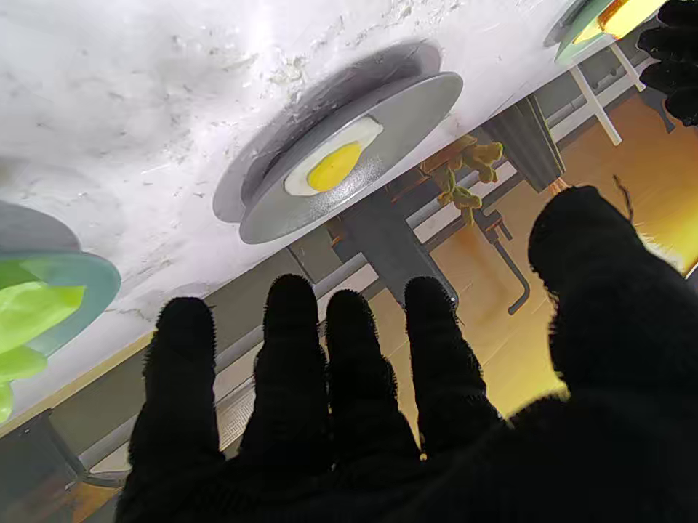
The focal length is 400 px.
Input: Report the depth value at pixel (127, 346). Answer in a sentence.
Output: Pixel (127, 346) has a depth from the camera of 42.0 cm.
Input: What's the distance to pixel (37, 306) from the camera position? Answer in a sentence.
Output: Pixel (37, 306) is at a depth of 13.8 cm.
Input: checking depth order, pixel (658, 128) or pixel (356, 144) nearer the camera? Answer in a sentence.
Output: Pixel (658, 128) and pixel (356, 144) differ in depth, and the closer of them is pixel (356, 144).
Input: Quick one: depth of pixel (104, 152)? Answer in a sentence.
Output: The picture puts pixel (104, 152) at a depth of 13.6 cm.
Input: Which one's nearer, pixel (614, 278) or pixel (652, 195)? Answer in a sentence.
Output: Between pixel (614, 278) and pixel (652, 195), the lens is nearest to pixel (614, 278).
